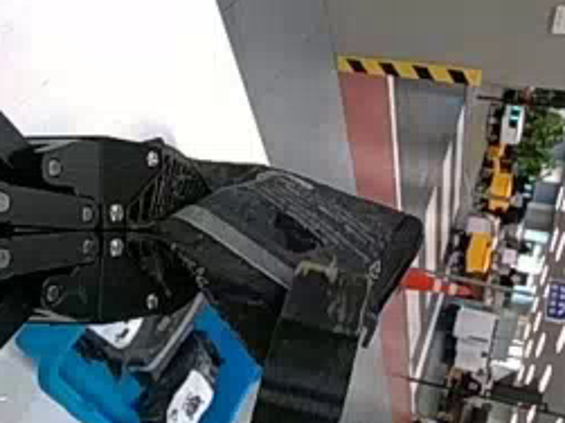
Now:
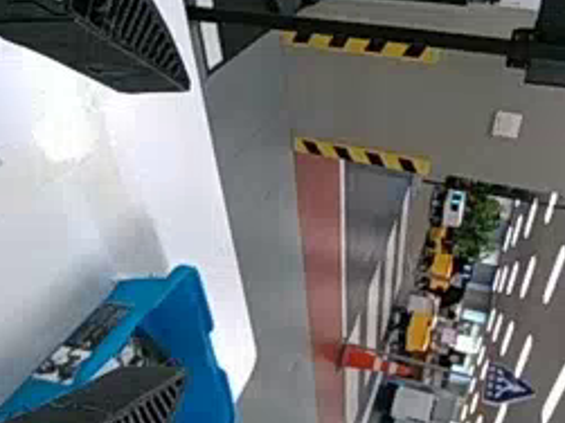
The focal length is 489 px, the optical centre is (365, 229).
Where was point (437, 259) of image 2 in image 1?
[496, 179]
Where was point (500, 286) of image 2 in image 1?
[564, 205]
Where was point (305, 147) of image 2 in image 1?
[349, 66]
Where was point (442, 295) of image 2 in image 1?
[502, 216]
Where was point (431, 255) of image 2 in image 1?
[489, 175]
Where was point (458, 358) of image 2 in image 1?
[520, 279]
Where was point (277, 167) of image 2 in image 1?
[323, 89]
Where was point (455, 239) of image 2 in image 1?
[514, 157]
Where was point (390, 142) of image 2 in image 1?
[439, 53]
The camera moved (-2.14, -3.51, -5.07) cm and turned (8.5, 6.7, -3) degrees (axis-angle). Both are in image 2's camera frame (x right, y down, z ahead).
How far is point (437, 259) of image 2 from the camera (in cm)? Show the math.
In image 1: (496, 179)
Lens distortion: small
With the camera's turn undone = (496, 179) rotated by (-8.5, -6.7, 3) degrees = (436, 257)
Parallax in y = 257 - 259 = -2 px, too small to triangulate
Depth ~ 741.7 cm
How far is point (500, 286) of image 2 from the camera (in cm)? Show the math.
In image 1: (564, 205)
Lens distortion: small
With the camera's turn undone = (564, 205) rotated by (-8.5, -6.7, 3) degrees = (500, 286)
Parallax in x = 500 - 500 = 0 px, too small to triangulate
Depth ~ 719.7 cm
